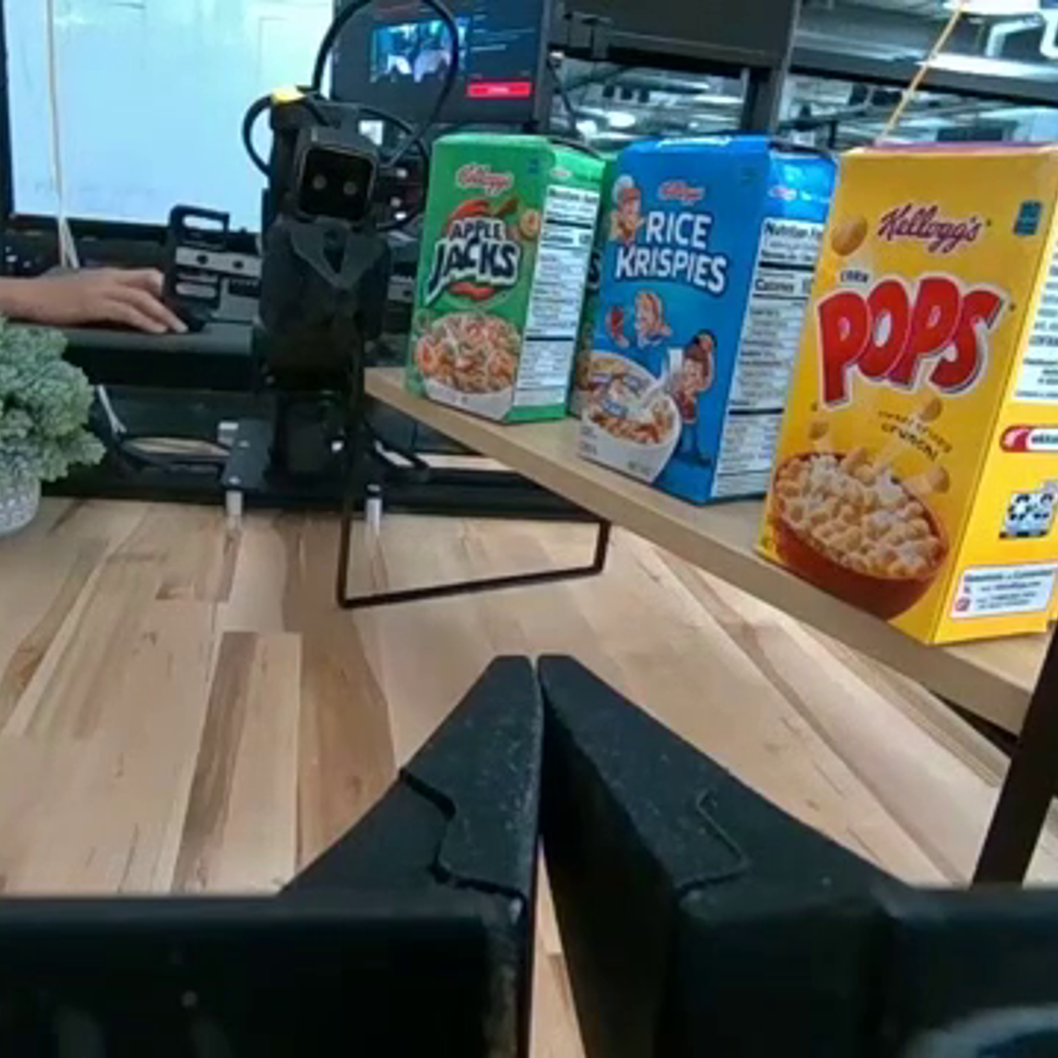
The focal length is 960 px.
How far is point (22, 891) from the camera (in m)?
0.335
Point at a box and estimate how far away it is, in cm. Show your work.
Location: (509, 233)
Opposite edges: (486, 416), (521, 136)
Size in pixels = √((521 − 486)² + (416 − 136)²) = 282 px
Physical size ≈ 12.1 cm
Depth = focal length × physical size ÷ size in pixels = 960 × 12.1 ÷ 282 = 41.2 cm
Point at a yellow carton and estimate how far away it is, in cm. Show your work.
Location: (994, 251)
Opposite edges: (902, 628), (1021, 149)
Size in pixels = √((1021 − 902)² + (628 − 149)²) = 494 px
Physical size ≈ 11.7 cm
Depth = focal length × physical size ÷ size in pixels = 960 × 11.7 ÷ 494 = 22.7 cm
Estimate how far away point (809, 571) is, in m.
0.278
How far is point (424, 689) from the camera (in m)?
0.501
